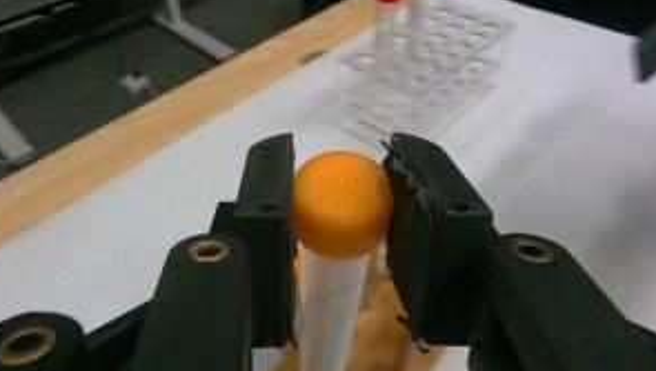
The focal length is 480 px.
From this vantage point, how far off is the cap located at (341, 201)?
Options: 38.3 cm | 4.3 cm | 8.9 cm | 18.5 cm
8.9 cm
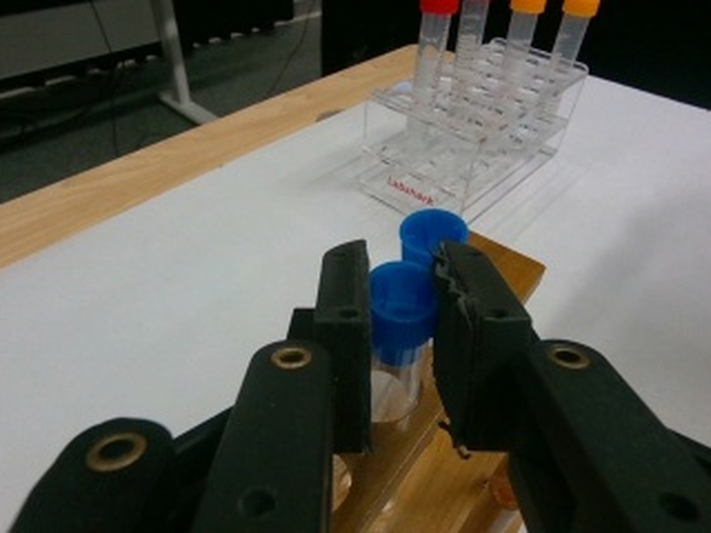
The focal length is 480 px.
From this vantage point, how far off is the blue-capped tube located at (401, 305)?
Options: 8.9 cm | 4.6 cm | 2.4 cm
8.9 cm
